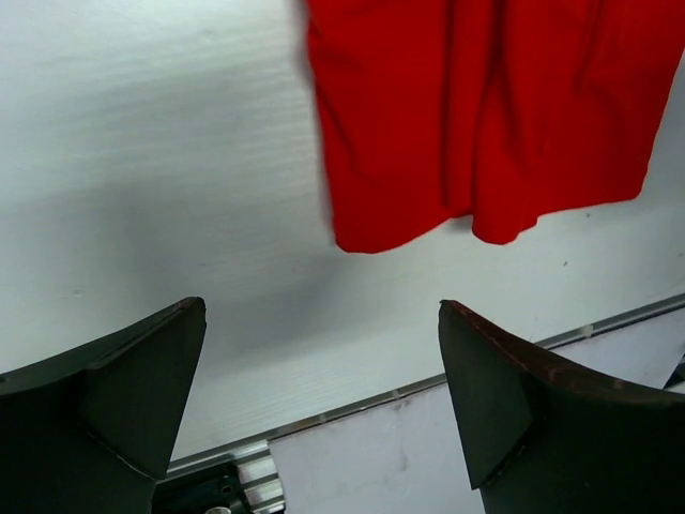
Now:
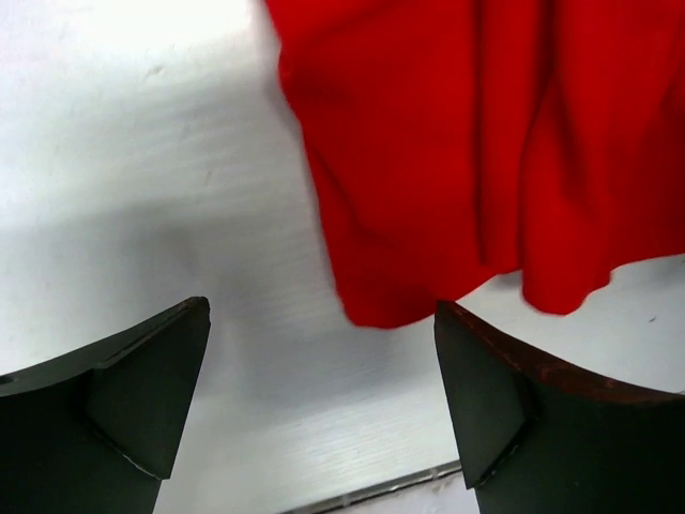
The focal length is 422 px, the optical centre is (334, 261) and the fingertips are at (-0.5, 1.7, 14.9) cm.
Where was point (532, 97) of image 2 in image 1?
[485, 76]
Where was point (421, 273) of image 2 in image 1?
[399, 211]
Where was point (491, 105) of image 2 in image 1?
[456, 80]
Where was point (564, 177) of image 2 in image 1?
[506, 139]
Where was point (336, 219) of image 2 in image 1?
[338, 163]
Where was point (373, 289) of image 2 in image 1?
[362, 222]
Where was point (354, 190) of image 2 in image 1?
[355, 140]
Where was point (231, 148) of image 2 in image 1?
[256, 101]
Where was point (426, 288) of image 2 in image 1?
[403, 223]
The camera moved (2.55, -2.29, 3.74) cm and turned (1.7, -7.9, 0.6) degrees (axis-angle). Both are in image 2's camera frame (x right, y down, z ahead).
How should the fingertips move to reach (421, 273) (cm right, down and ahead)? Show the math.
In image 1: (399, 211)
Lens distortion: small
With the camera's turn undone = (399, 211) rotated by (-1.7, 7.9, -0.6) degrees = (459, 221)
Disparity in y = 221 - 273 = -52 px
Pixels from centre = 221 - 261 = -40 px
Depth = (focal length × move down - pixels from centre × move ahead) / disparity = (422 × (-2.29) - (-40) × 3.74) / (-52) = (-966.38 - (-149.6)) / (-52) = -816.78 / (-52) = 15.7 cm
Right of the camera = (x - centre x) × depth / focal length = (421 - 334) × 15.7 / 422 = 3.2 cm
Down from the camera = (y - centre y) × depth / focal length = (273 - 261) × 15.7 / 422 = 0.4 cm
Offset = (right, down, depth) - fingertips = (3.2, 0.4, 15.7) - (-0.5, 1.7, 14.9) = (3.7, -1.3, 0.8) cm
Between the fingers? maybe
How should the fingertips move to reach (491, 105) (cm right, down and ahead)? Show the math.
In image 1: (456, 80)
Lens distortion: small
With the camera's turn undone = (456, 80) rotated by (-1.7, 7.9, -0.6) degrees = (518, 84)
Disparity in x = 518 - 491 = 27 px
Pixels from centre = 518 - 334 = 184 px
Depth = (focal length × move right - pixels from centre × move ahead) / disparity = (422 × 2.55 - 184 × 3.74) / 27 = (1076.1 - 688.16) / 27 = 387.94 / 27 = 14.4 cm
Right of the camera = (x - centre x) × depth / focal length = (491 - 334) × 14.4 / 422 = 5.4 cm
Down from the camera = (y - centre y) × depth / focal length = (105 - 261) × 14.4 / 422 = -5.3 cm
Offset = (right, down, depth) - fingertips = (5.4, -5.3, 14.4) - (-0.5, 1.7, 14.9) = (5.9, -7.0, -0.5) cm
Between the fingers? no
